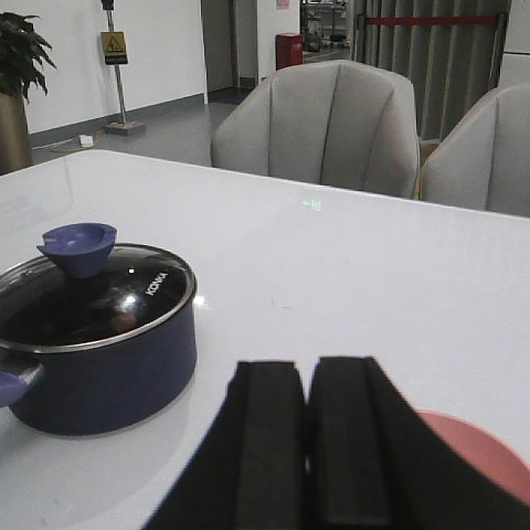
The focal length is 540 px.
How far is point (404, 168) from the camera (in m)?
1.091
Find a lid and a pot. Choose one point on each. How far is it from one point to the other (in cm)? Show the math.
Lid: pixel (40, 309), depth ≈ 41.3 cm
Pot: pixel (87, 325), depth ≈ 39.7 cm
Gap across the image ≈ 4.2 cm
Depth gap = 41.3 − 39.7 = 1.6 cm
Total distance = √(gap across the image² + depth gap²) = √(4.2² + 1.6²) = 4.5 cm
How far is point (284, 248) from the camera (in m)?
0.734
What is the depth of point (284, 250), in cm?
73.1
